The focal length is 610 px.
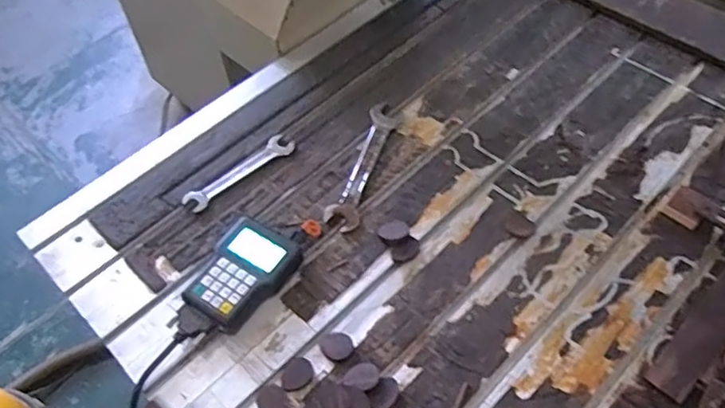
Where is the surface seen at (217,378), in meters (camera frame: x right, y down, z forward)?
(-0.183, 0.221, 0.776)

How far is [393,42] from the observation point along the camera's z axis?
1.13 metres

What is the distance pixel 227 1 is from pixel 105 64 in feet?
4.06

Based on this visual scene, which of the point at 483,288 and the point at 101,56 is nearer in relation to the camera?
the point at 483,288

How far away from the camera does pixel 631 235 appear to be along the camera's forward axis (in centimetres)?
86.2

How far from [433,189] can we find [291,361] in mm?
331

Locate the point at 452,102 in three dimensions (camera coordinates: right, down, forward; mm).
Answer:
(152, -171, 1035)

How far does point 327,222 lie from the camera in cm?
89.2

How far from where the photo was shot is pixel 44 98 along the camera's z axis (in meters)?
2.19

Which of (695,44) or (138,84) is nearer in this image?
(695,44)

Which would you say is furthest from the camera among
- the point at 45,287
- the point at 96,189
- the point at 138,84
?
the point at 138,84

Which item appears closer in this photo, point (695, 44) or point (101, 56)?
point (695, 44)

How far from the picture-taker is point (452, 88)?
105.5 centimetres

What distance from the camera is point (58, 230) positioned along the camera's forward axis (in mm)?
932

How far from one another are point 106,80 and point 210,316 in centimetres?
172.1

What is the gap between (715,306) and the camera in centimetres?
78.6

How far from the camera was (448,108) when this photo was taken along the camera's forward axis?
1.03 m

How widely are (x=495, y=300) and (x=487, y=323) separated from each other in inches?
1.38

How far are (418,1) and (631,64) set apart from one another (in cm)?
40.5

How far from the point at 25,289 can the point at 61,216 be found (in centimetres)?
97.0

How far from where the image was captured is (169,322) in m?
0.81

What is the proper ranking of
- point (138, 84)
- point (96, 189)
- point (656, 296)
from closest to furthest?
1. point (656, 296)
2. point (96, 189)
3. point (138, 84)

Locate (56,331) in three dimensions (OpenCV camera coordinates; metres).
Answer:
(-0.810, 0.339, 1.631)
